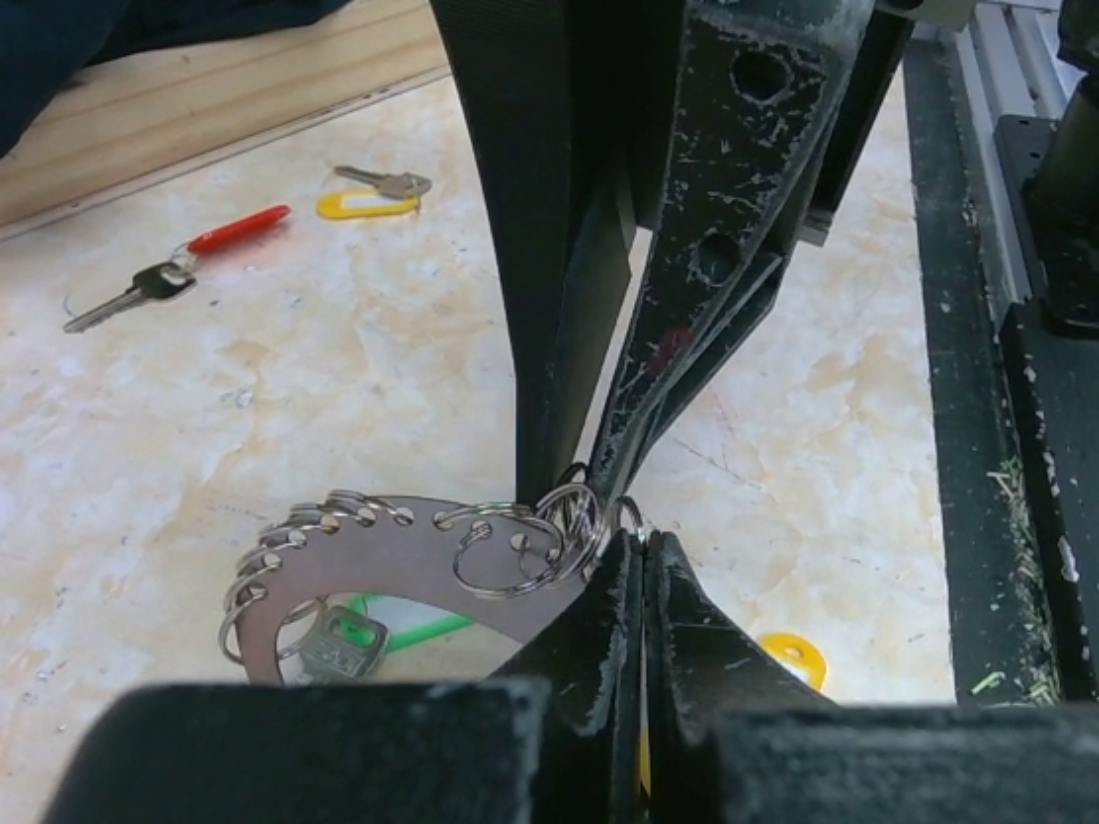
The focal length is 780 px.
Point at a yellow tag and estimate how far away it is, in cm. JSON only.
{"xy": [358, 204], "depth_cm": 38.0}
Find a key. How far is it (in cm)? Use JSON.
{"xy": [165, 279], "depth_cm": 33.1}
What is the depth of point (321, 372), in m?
0.305
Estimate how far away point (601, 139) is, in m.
0.128
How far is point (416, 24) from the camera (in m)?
0.440
